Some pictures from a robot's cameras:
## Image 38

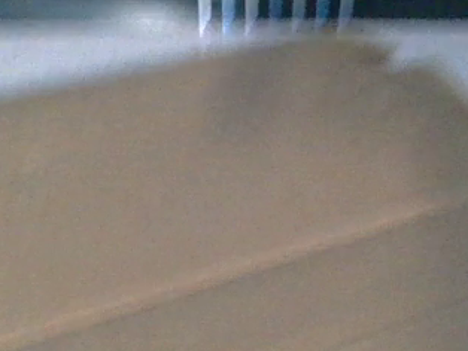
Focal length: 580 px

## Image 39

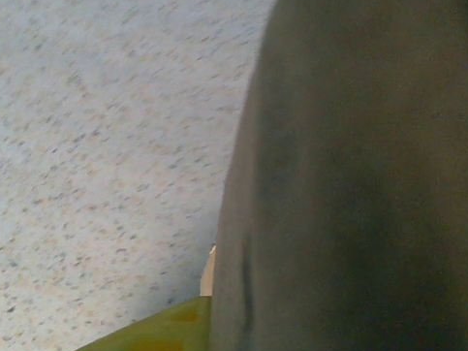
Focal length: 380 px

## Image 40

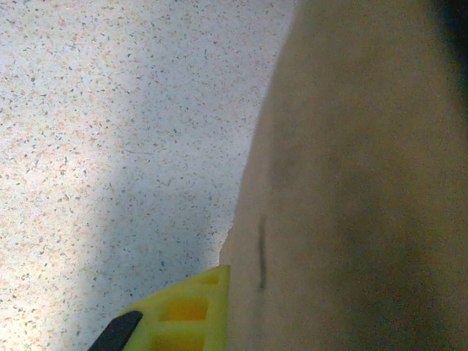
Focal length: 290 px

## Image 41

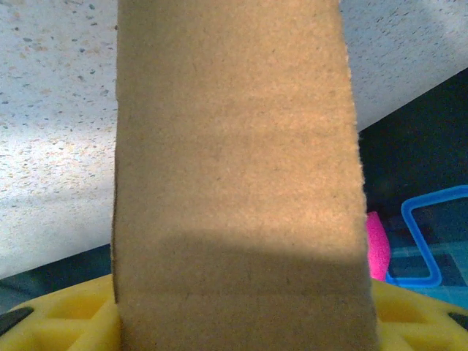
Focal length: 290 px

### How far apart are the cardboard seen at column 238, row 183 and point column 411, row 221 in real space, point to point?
Roughly 20.6 in.

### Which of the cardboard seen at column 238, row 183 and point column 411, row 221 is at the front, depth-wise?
The cardboard seen at column 238, row 183.

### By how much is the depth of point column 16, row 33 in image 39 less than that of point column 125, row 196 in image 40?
1.9 in.

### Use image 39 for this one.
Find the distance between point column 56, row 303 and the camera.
Roughly 8.5 in.

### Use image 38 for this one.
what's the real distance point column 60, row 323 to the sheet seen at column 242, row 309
Roughly 3.1 in.

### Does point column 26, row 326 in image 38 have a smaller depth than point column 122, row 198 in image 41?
No.

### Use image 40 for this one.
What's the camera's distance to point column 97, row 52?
Roughly 11.2 in.

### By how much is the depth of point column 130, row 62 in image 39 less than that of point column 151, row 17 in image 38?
9.1 in.

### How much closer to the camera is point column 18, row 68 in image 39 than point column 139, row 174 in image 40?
2.3 in.

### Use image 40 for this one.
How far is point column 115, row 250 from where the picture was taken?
Roughly 11.0 in.

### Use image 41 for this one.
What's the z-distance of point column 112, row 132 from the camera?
Roughly 7.2 in.

